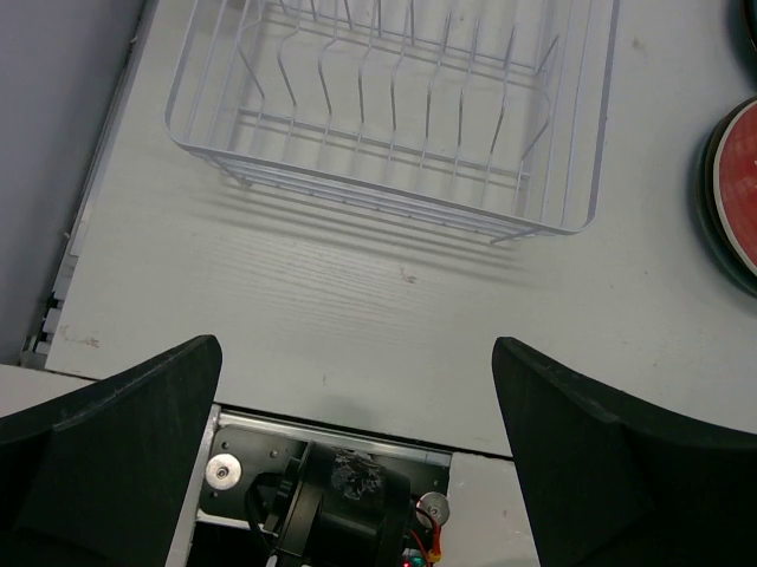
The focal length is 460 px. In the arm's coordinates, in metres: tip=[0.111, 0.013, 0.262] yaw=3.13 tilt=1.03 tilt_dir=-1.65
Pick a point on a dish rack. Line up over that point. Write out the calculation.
Dish rack: at (442, 117)
Where the gripper would land: (332, 352)
Error right in the picture ~ 0.101 m
Error up in the picture ~ 0.224 m
Picture right, in the arm's axes = (cos(yaw), sin(yaw)) = (cos(3.13), sin(3.13)) = (-1.000, 0.012)
Picture up, in the arm's axes = (-sin(yaw), cos(yaw)) = (-0.012, -1.000)
Move = error right * picture right + error up * picture up = 0.101 * (-1.000, 0.012) + 0.224 * (-0.012, -1.000) = (-0.104, -0.223) m
New position = tip + move = (0.111, 0.013) + (-0.104, -0.223) = (0.007, -0.210) m
Length of the move = sqrt((-0.104)**2 + (-0.223)**2) = 0.246 m
Already lined up (within 0.02 m)? 0.246 >= 0.02, so no
